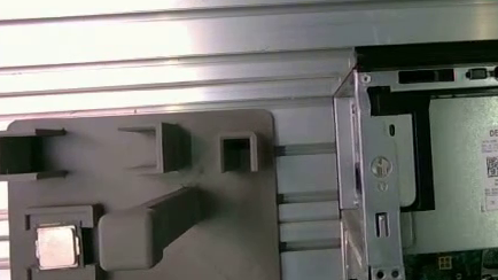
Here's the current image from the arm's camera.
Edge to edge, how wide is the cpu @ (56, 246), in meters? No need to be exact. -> 0.03 m
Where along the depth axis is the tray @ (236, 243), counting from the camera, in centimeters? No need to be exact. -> 37 cm
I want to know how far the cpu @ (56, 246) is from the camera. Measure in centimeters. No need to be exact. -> 36 cm
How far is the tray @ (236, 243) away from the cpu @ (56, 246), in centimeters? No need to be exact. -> 14 cm
